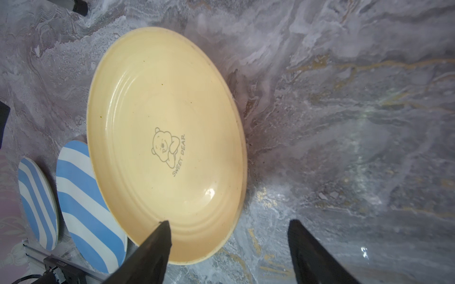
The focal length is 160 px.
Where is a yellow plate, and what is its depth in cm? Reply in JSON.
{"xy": [166, 137], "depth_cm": 16.7}
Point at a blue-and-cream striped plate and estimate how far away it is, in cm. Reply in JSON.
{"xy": [100, 239], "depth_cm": 26.0}
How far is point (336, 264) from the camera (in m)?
0.063
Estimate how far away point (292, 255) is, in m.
0.089
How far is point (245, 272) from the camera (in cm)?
15.1
